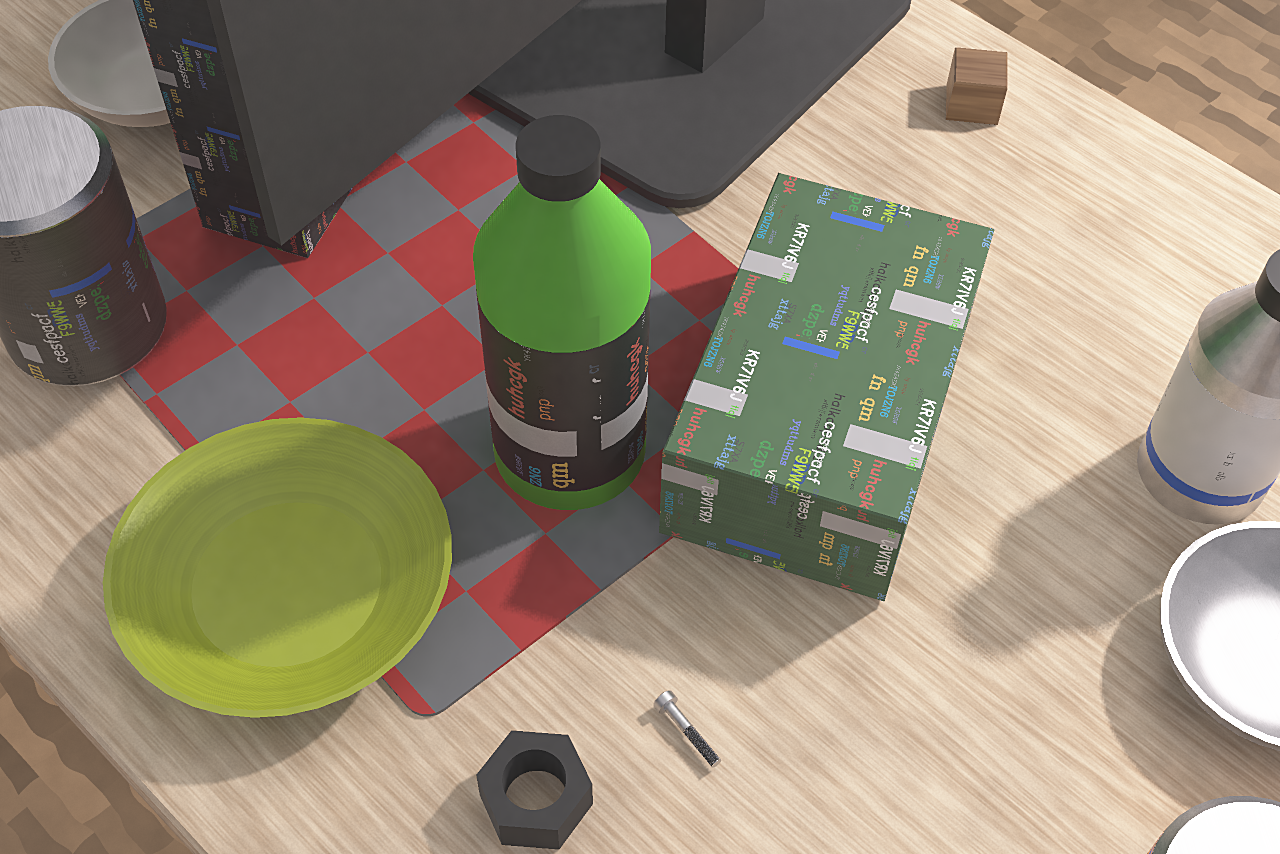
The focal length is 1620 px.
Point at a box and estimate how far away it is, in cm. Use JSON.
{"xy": [823, 385], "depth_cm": 66.9}
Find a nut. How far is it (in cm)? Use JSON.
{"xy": [521, 761], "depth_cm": 63.0}
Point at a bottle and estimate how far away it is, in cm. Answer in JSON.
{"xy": [564, 323], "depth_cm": 60.1}
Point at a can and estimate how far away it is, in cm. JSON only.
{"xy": [71, 253], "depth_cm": 67.3}
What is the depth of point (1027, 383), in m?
0.753
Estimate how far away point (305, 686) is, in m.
0.642
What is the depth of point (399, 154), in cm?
82.9
